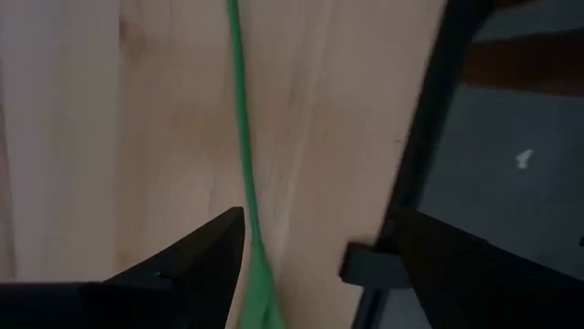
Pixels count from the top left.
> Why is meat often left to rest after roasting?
Resting helps the meat hold on to its juices when it is cut.
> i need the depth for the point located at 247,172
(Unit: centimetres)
Around 15.5 centimeters.
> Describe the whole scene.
A dim, slightly blurry close-up looks onto a pale wood surface with a thin green strand that widens at one end. Dark gripper fingers reach in from the bottom edge. On the right is a dark, black-edged object with a greyish area inside it.
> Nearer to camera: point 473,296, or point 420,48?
Point 473,296.
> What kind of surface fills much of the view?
A light wooden surface
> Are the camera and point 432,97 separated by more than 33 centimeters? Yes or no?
No.
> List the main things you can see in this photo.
Green stem-like object, dark gripper fingers, black-edged object
